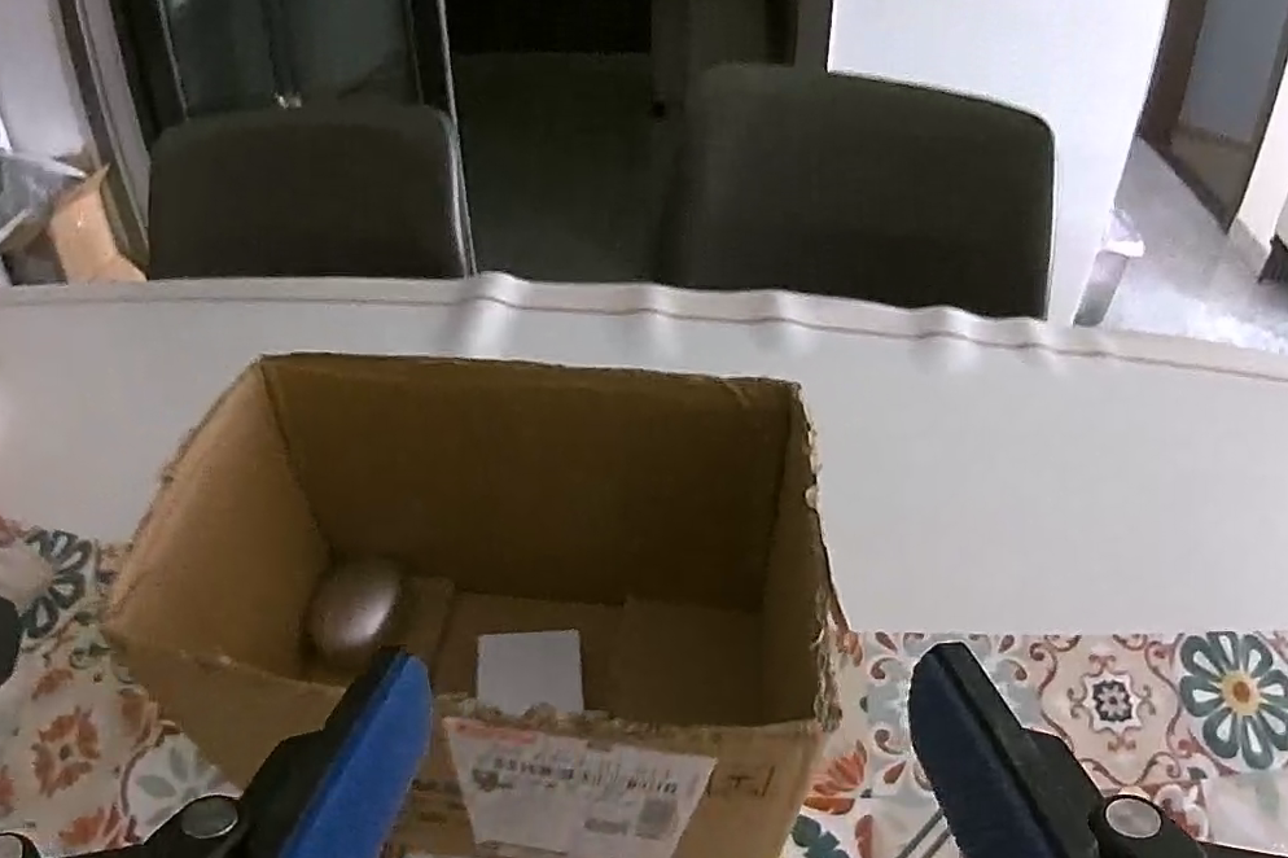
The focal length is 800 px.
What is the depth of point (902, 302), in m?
0.75
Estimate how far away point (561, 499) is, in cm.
34.9
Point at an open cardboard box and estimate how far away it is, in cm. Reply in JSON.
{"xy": [607, 800], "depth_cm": 23.2}
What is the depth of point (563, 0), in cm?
282.5
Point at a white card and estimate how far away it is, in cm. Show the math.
Location: (529, 670)
Endpoints: (476, 676), (582, 671)
Span in pixels = √((582 − 476)² + (676 − 671)²) = 106 px
True span ≈ 5.0 cm
Depth = focal length × true span / span in pixels = 800 × 5.0 / 106 = 37.7 cm
